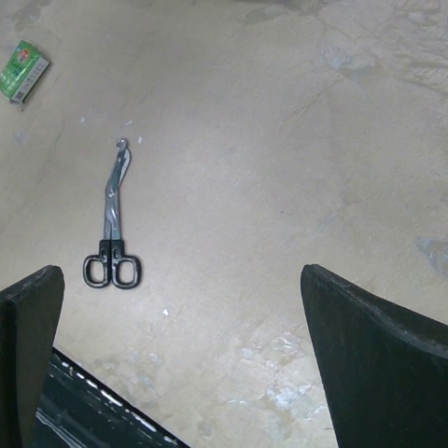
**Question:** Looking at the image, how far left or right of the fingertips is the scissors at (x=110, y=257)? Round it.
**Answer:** About 7 centimeters to the left, I think.

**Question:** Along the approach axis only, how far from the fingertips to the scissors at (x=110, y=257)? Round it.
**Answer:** 15 centimeters more.

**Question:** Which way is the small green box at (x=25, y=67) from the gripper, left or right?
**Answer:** Going by the photo, left.

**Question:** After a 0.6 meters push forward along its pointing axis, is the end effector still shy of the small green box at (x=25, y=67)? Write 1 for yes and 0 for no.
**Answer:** 0

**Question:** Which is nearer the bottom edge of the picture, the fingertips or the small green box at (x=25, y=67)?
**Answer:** The fingertips are nearer the bottom of the picture than the small green box at (x=25, y=67).

